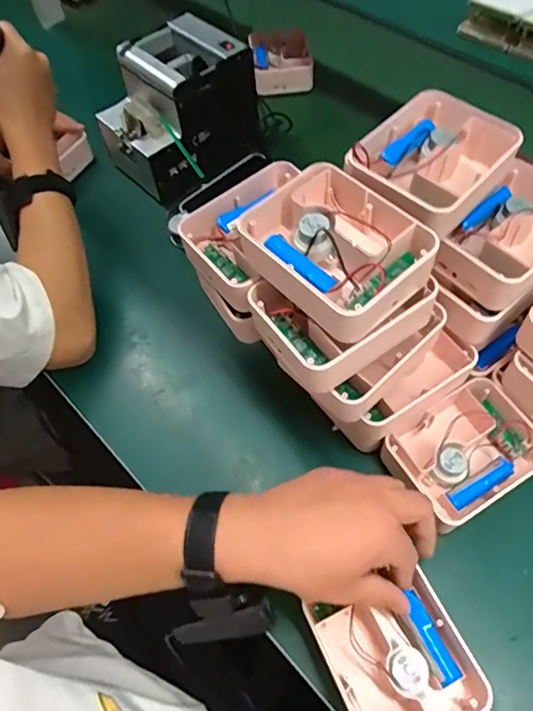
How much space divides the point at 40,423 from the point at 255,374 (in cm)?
29.5

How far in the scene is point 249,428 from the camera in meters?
0.699

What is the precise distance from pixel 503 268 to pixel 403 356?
0.117 meters

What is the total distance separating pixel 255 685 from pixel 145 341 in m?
0.392

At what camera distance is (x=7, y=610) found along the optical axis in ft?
1.252

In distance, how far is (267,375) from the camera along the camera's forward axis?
669mm

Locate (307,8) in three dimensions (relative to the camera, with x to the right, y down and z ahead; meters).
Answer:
(0.081, -0.685, 0.997)

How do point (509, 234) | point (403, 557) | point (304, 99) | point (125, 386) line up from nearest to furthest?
point (403, 557)
point (509, 234)
point (125, 386)
point (304, 99)

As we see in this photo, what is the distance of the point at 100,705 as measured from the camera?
13.58 inches

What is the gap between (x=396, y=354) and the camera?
0.414 meters

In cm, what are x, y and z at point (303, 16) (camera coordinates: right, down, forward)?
(7.2, -65.0, 97.0)

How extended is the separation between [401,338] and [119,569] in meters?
0.280

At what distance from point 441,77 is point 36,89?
66.1cm

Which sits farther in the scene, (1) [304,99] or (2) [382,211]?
(1) [304,99]

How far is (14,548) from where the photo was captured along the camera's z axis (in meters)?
0.385

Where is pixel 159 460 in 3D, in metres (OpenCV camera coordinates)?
(-0.110, 0.109, 0.532)

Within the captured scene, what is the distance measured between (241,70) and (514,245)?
1.360 feet

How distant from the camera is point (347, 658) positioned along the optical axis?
410 mm

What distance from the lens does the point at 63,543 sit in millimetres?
386

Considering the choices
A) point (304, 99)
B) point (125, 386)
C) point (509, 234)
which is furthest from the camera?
point (304, 99)

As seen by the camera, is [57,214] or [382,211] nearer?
[382,211]

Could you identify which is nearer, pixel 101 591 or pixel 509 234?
pixel 101 591

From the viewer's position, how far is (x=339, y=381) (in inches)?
15.49
